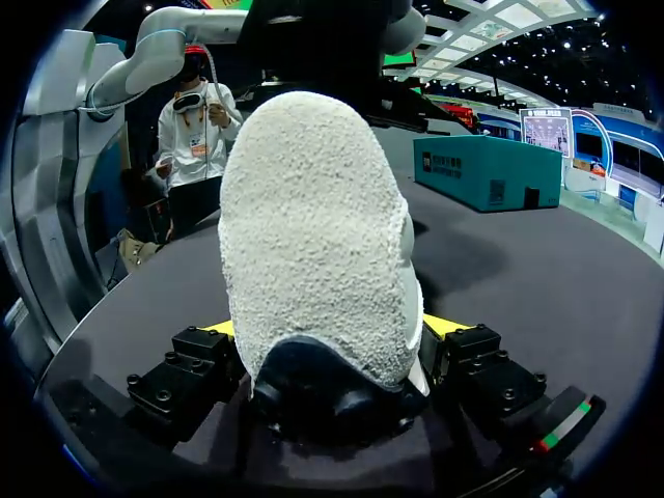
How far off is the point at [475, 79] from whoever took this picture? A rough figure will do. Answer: About 171 in.
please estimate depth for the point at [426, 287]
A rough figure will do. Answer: About 7 in.
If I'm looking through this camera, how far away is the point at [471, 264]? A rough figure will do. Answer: About 8 in.
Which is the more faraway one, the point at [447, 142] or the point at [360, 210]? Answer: The point at [447, 142].
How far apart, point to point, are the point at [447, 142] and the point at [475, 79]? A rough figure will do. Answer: About 285 in.
